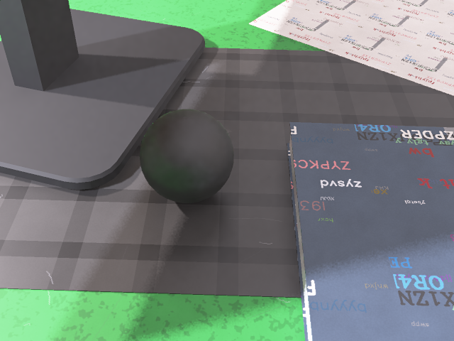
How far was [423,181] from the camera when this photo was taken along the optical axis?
1.040 feet

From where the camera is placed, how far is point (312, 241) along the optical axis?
280mm

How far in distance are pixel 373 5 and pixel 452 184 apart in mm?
298

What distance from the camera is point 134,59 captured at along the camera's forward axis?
1.434ft

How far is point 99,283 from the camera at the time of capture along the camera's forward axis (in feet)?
0.919

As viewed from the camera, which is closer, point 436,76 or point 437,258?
point 437,258

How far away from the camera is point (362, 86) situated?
43.2cm

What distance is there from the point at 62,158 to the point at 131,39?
16.5 cm

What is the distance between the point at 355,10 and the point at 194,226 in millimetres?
339

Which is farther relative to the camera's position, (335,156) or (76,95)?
(76,95)

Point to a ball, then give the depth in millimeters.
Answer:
(186,155), 288 millimeters

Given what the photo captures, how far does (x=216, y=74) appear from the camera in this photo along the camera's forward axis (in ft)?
1.445

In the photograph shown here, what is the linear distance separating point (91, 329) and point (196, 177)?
0.096 m

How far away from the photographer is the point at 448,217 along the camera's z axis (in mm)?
295

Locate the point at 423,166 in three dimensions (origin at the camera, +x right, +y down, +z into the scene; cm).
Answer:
(12.3, -0.2, 32.7)

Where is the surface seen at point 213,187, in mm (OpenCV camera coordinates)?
(-8, 10, 302)

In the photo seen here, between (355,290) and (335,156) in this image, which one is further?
(335,156)

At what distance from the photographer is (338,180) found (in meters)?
0.316
